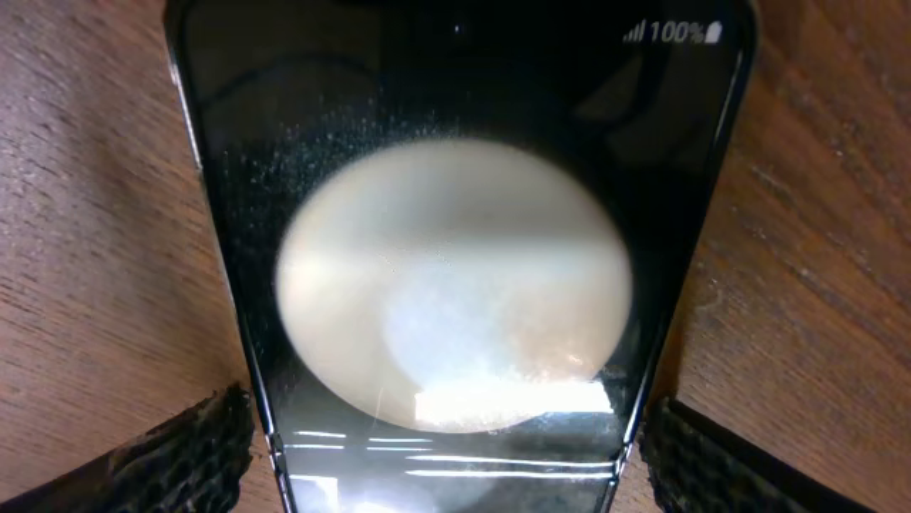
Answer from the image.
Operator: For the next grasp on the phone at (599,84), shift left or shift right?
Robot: Right, judging by the image.
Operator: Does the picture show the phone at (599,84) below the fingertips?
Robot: No.
